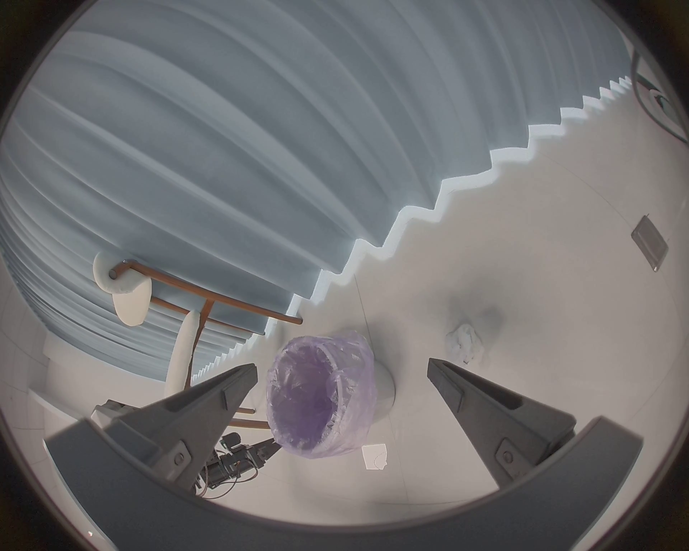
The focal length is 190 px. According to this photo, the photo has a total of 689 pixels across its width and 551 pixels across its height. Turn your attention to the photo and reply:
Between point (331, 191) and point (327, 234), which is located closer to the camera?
point (331, 191)

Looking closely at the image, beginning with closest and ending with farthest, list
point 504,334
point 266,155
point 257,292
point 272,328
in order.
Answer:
point 504,334 → point 266,155 → point 257,292 → point 272,328

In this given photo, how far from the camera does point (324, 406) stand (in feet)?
1.292

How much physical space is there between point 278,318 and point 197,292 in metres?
0.328

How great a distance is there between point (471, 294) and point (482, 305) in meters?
0.039

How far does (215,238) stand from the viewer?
1.652 feet

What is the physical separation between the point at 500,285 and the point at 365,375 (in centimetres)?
36.2

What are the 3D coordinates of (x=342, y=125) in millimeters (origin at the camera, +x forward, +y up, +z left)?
(377, 368, 3)

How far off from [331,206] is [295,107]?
10.36 inches

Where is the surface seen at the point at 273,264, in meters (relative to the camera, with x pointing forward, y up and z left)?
(0.650, 0.042, 0.256)

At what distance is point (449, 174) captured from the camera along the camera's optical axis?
19.97 inches

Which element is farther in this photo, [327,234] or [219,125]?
[327,234]

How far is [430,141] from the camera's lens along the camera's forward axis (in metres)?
0.383

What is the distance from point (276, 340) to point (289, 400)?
52.9 cm

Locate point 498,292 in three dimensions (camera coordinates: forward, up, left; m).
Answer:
(0.348, -0.038, -0.354)

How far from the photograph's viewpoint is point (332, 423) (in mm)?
247

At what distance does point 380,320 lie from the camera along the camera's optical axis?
0.547 meters

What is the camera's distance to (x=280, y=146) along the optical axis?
1.131ft

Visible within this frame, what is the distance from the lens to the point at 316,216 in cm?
58.4

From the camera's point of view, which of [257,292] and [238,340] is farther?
[238,340]

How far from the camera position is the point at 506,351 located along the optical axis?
0.937 ft

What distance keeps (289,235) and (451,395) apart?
549 mm

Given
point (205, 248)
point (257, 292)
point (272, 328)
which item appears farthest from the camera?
point (272, 328)
